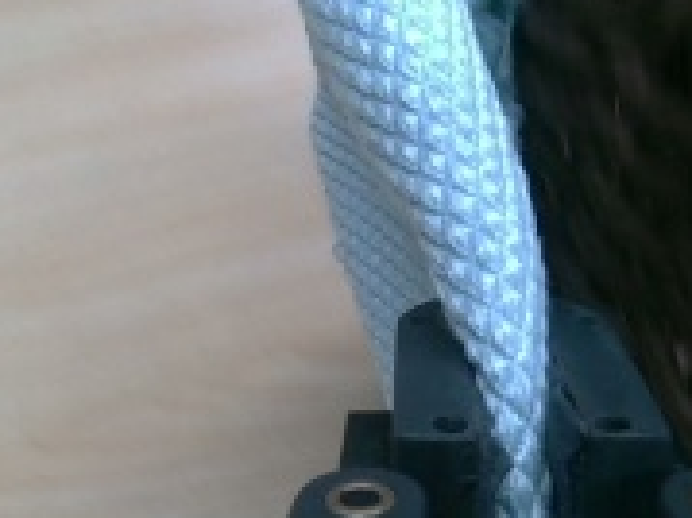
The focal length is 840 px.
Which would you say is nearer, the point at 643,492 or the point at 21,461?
the point at 643,492

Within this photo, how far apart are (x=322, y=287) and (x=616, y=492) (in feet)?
0.491

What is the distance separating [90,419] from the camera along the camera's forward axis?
194mm

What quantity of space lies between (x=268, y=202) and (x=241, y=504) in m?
0.093

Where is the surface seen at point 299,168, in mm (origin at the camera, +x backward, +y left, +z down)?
(-253, 13, -27)

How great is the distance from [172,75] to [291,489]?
0.153 m

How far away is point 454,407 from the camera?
0.082 metres

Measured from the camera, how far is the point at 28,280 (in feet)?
0.728

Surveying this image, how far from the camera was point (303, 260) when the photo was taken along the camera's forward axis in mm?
228

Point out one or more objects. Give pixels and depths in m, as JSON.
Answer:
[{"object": "pale cloth", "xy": [423, 129], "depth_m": 0.097}]

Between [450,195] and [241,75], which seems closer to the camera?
[450,195]

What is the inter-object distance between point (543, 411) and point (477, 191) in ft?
0.085

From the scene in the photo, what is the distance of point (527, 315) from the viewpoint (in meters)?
0.092

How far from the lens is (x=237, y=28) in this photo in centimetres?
30.0

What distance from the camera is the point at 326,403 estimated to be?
0.197 m

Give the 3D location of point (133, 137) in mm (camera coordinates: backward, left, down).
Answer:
(-260, 63, -36)

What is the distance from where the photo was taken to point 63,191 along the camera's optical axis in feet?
0.800

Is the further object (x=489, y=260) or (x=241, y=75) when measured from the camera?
(x=241, y=75)
